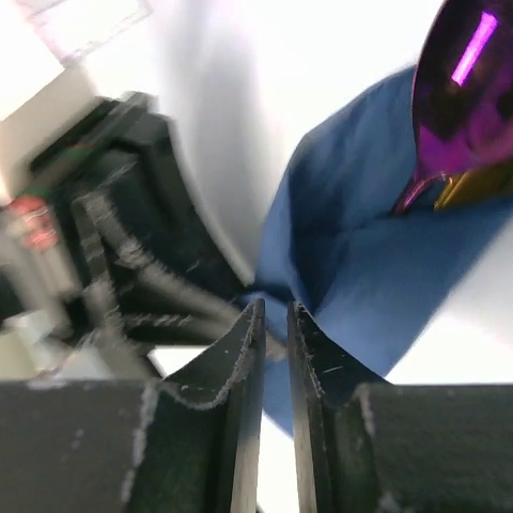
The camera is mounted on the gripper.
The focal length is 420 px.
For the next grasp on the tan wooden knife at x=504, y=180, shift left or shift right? right
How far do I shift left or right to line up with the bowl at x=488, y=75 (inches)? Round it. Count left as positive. -2
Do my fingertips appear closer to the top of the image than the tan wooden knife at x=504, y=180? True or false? False
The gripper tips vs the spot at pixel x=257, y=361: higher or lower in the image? Higher
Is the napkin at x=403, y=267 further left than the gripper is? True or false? False
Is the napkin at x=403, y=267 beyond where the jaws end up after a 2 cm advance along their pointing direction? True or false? False
